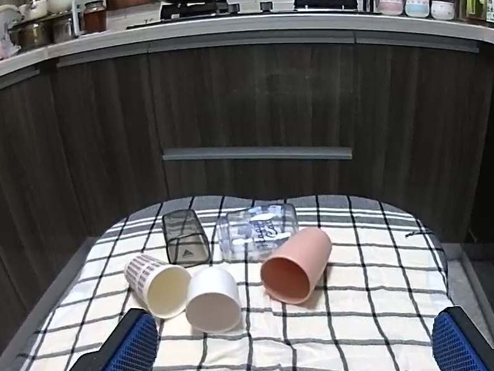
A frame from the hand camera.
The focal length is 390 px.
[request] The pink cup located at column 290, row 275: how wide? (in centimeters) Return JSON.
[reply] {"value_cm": 6.7}
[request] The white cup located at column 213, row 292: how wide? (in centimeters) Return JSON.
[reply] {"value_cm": 6.1}
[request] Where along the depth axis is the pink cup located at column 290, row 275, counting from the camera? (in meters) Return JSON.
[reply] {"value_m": 0.528}
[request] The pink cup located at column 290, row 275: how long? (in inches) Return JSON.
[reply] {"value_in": 4.6}
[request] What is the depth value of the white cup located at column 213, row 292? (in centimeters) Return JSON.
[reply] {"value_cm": 43.6}
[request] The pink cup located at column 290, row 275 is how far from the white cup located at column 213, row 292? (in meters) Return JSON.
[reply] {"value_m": 0.127}
